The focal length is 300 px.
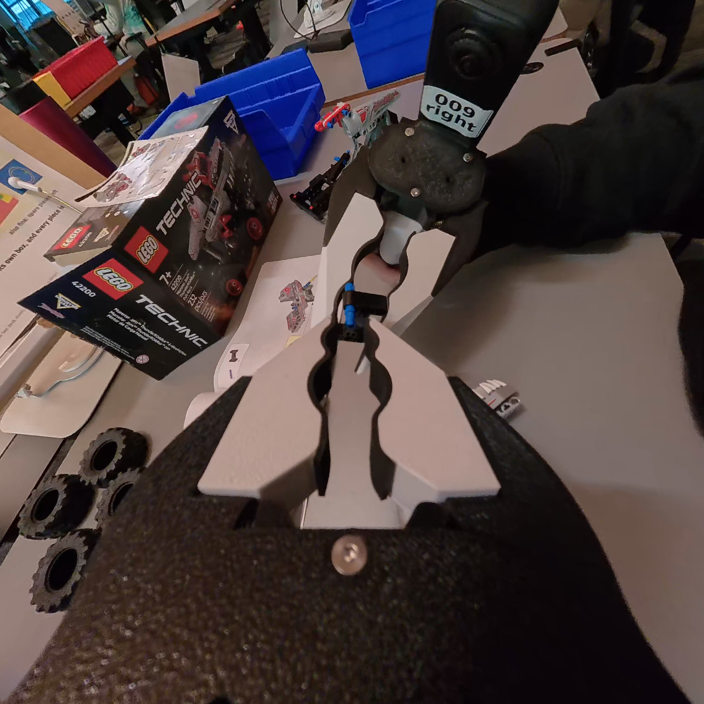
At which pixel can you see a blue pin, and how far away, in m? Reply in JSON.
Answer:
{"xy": [348, 310], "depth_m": 0.152}

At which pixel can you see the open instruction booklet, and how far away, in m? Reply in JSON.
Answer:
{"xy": [289, 282], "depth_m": 0.370}

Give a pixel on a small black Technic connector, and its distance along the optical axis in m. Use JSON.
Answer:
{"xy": [367, 301], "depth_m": 0.161}

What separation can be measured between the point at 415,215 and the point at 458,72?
70 mm

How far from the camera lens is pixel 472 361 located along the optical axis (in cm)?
25.1

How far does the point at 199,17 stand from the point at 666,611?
11.838 feet

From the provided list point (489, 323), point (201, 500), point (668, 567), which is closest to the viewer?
point (201, 500)

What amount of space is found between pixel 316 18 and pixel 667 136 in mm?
1261

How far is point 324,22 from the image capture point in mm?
945

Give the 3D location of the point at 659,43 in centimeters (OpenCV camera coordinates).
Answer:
(82.7, -82.9, 79.4)

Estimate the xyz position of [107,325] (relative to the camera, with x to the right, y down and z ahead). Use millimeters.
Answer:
(-233, -26, 281)

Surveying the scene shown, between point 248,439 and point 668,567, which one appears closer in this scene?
point 248,439

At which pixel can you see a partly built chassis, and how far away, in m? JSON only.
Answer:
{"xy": [354, 125], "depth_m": 0.373}

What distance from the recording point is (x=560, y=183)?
228 mm

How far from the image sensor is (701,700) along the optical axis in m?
0.137

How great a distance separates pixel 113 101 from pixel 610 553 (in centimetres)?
254.9

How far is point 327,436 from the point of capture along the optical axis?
7.8 centimetres

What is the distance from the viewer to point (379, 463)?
0.073 m

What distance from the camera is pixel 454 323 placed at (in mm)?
274

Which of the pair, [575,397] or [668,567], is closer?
[668,567]

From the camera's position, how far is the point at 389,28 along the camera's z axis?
0.507 m
